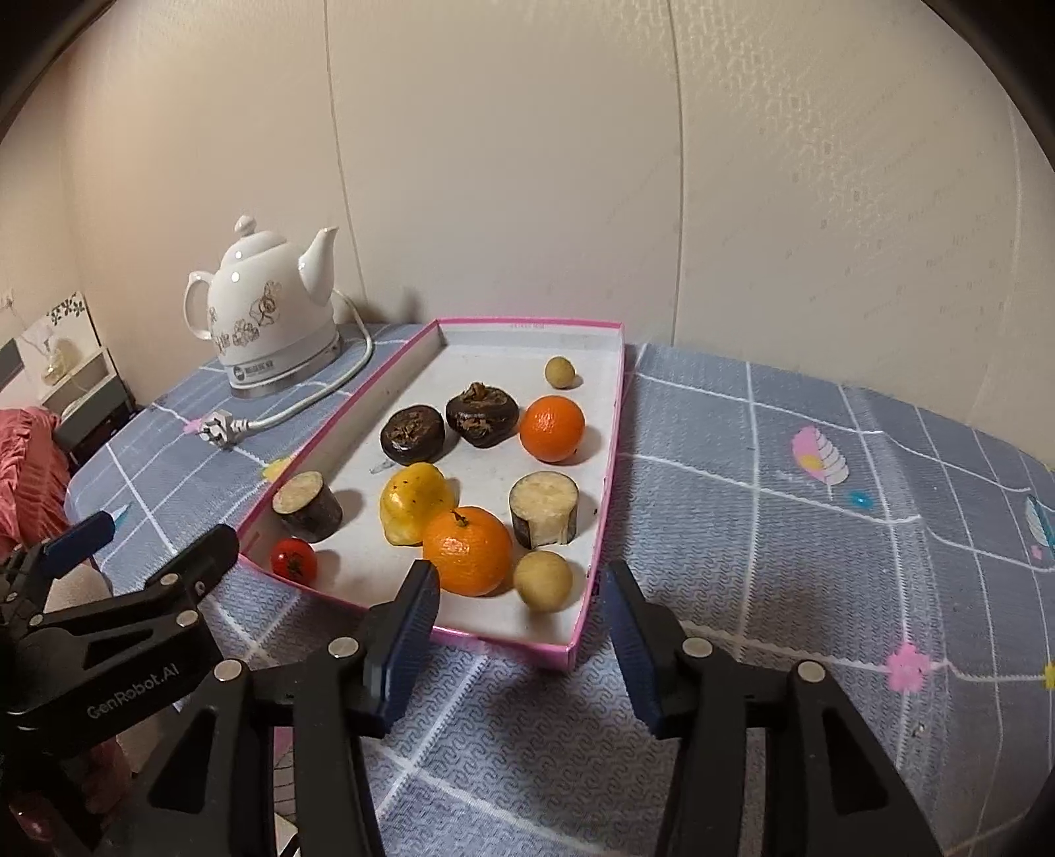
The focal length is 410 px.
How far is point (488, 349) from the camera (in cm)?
37.7
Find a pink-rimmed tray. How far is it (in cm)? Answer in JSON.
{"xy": [448, 355], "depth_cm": 37.9}
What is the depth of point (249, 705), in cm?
5.5
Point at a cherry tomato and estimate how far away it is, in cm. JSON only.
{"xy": [295, 560], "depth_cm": 17.3}
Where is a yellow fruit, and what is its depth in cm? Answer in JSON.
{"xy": [415, 495], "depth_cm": 20.0}
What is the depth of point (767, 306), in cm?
30.7
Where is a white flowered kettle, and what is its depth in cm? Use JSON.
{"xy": [272, 331], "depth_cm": 33.9}
